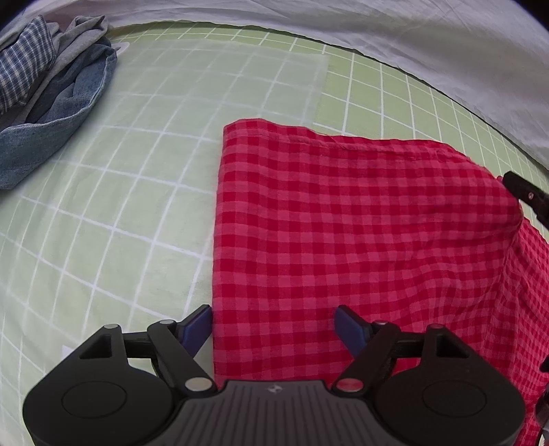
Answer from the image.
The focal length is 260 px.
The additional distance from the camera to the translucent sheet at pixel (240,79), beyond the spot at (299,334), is 63 mm.
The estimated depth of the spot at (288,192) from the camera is 181 mm.
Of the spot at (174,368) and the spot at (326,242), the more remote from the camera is the spot at (326,242).
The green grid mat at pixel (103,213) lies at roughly 172 mm from the camera.
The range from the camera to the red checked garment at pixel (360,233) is 179 mm.
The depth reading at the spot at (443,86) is 253 mm.
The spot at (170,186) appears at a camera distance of 183 mm.
